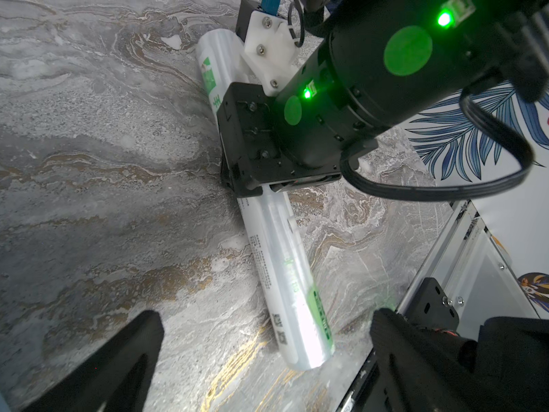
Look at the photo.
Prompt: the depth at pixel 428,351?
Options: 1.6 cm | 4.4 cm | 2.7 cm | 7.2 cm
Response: 7.2 cm

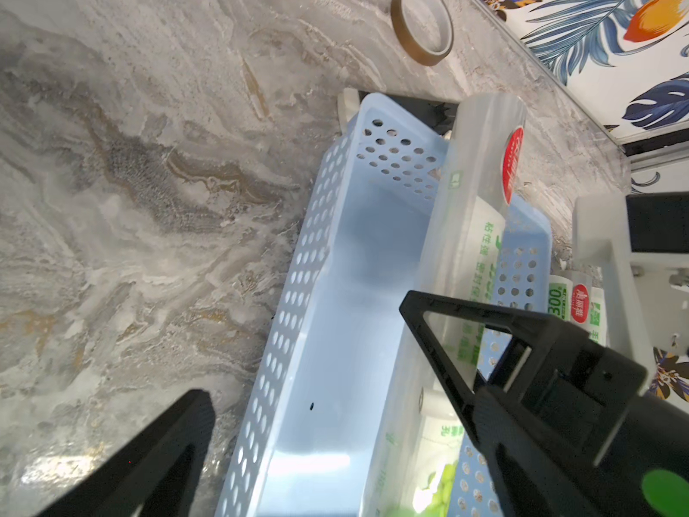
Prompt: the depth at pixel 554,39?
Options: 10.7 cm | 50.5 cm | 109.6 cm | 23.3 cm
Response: 50.5 cm

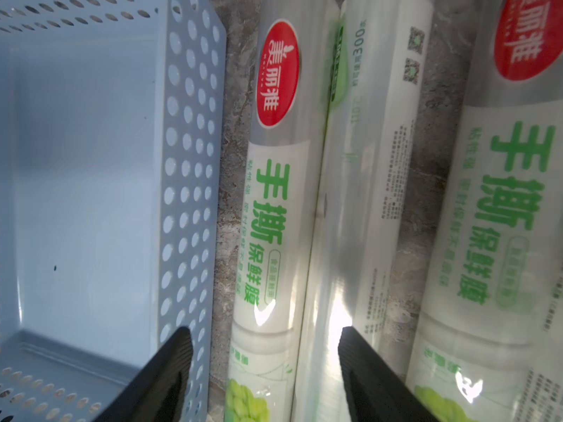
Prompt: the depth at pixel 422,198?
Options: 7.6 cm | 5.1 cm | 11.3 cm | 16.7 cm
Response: 16.7 cm

